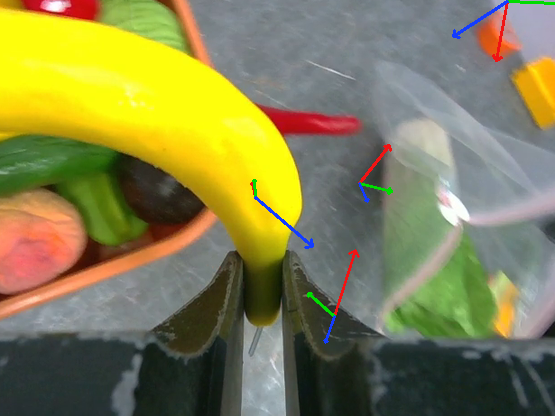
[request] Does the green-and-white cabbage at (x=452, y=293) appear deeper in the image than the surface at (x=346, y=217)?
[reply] no
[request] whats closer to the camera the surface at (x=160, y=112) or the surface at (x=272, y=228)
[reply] the surface at (x=160, y=112)
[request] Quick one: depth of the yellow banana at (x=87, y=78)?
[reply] 3.8 inches
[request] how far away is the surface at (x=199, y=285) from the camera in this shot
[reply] 15.9 inches
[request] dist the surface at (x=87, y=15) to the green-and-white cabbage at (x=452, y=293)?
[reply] 11.7 inches
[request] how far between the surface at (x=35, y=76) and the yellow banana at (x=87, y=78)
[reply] 0.5 inches
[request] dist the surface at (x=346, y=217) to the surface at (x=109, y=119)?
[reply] 15.9 inches
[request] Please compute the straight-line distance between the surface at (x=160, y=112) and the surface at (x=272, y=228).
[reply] 2.0 inches
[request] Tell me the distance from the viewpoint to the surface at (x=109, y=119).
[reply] 4.0 inches
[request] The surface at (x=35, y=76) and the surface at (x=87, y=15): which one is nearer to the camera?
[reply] the surface at (x=35, y=76)
